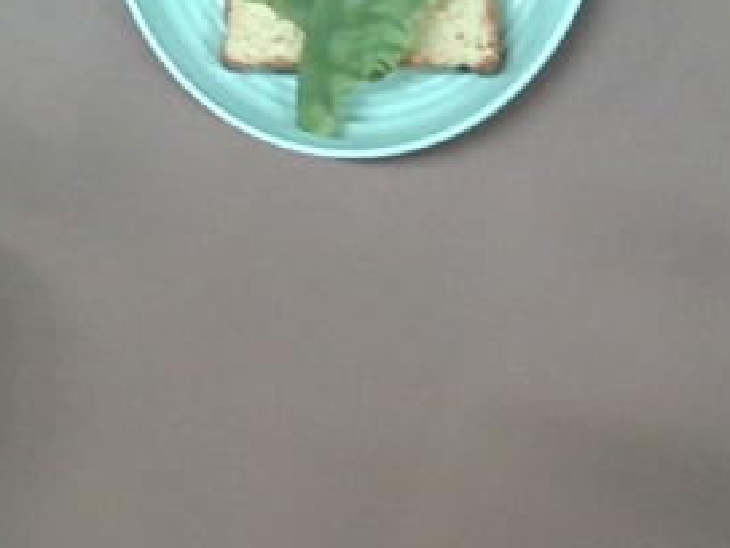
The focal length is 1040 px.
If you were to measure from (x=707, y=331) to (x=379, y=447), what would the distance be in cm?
15.9

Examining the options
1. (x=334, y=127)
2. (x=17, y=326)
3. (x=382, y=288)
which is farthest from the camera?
(x=17, y=326)

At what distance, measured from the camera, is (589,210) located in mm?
449

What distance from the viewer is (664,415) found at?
458mm

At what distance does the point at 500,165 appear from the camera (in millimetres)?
453

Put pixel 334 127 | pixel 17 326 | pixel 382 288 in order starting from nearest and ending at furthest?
pixel 334 127
pixel 382 288
pixel 17 326

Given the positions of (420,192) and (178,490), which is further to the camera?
(178,490)

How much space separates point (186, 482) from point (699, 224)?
0.271 metres

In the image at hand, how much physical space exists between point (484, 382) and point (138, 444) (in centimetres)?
17.4

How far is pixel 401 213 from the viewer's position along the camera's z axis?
46.5 cm

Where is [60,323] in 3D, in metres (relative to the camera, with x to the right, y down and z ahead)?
(-0.145, 0.025, 0.507)

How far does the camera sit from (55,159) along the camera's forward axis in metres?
0.492

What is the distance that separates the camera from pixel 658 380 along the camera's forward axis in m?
0.456

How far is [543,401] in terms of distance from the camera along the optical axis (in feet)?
1.536

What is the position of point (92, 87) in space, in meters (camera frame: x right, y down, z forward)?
(-0.121, -0.083, 0.481)

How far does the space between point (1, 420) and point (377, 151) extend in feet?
0.789

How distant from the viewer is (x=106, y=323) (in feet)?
1.649

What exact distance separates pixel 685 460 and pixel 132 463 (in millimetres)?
266

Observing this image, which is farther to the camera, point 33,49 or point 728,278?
point 33,49

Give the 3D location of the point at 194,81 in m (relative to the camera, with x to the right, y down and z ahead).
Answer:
(-0.070, -0.079, 0.443)

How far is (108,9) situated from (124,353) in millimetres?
157

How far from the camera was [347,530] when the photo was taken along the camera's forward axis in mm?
500

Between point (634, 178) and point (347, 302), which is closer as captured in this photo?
point (634, 178)
